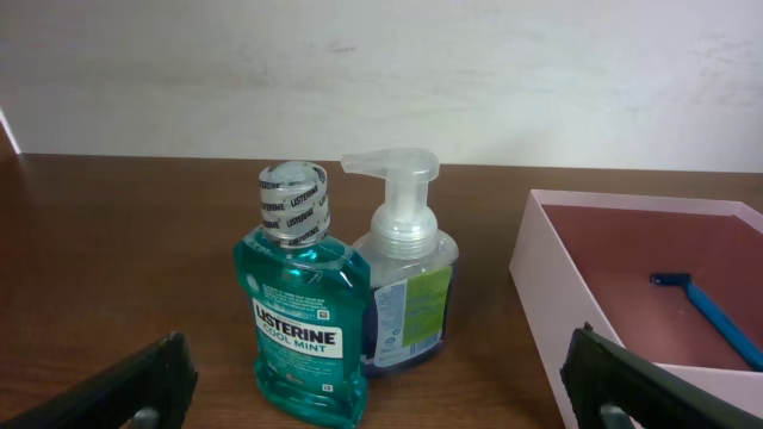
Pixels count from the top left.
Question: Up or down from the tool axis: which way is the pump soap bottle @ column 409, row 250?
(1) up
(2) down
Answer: 2

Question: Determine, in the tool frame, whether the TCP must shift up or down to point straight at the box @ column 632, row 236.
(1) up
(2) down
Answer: 2

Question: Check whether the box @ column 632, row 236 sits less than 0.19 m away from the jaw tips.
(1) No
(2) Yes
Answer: 1

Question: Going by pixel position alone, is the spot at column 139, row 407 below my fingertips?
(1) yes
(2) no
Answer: 1

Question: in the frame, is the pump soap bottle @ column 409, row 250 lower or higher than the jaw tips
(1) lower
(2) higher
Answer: 2

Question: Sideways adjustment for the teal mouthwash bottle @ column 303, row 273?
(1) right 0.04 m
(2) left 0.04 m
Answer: 2

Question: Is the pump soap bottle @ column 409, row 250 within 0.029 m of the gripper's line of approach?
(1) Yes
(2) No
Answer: 2

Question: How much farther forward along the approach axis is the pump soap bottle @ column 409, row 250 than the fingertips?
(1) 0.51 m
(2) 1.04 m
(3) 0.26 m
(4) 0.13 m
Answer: 4

